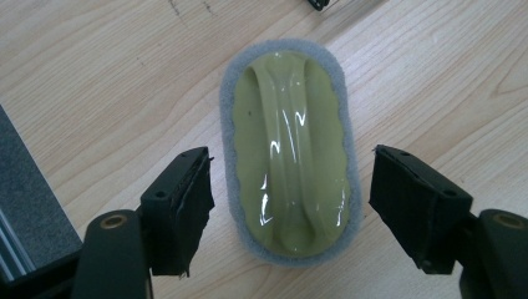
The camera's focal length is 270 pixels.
Operator: So how long's the sponge @ (294, 194) (centimetres)?
Robot: 15.1 centimeters
Operator: Compute the depth of the sponge @ (294, 194) in camera coordinates. Report lengths in centimetres.
Robot: 13.9 centimeters
Operator: Quick one: is the sponge @ (294, 194) under 4 centimeters wide? (Y/N)
Robot: N
